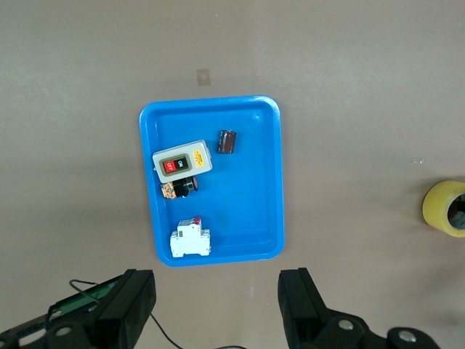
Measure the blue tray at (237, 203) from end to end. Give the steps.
True span ≈ 32.7 cm
Endpoints: (208, 99), (219, 262)
Span in pixels = √((219 - 208)² + (262 - 99)²) = 163 px
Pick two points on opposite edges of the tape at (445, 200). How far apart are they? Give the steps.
True span ≈ 10.4 cm
Endpoints: (443, 182), (443, 231)
Span in pixels = 231 - 182 = 49 px
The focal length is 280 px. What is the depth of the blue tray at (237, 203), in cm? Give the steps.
Distance from the camera = focal length · true span / span in pixels = 280 · 32.7 / 163 = 56.2 cm
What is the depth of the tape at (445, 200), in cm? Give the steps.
Distance from the camera = focal length · true span / span in pixels = 280 · 10.4 / 49 = 59.4 cm
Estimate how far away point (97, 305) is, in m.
0.140
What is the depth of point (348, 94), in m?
0.560
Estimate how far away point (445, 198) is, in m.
0.572
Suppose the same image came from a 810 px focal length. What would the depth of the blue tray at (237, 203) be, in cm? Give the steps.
Distance from the camera = focal length · true span / span in pixels = 810 · 32.7 / 163 = 162.5 cm
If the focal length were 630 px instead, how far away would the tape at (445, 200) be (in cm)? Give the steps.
Distance from the camera = focal length · true span / span in pixels = 630 · 10.4 / 49 = 133.7 cm
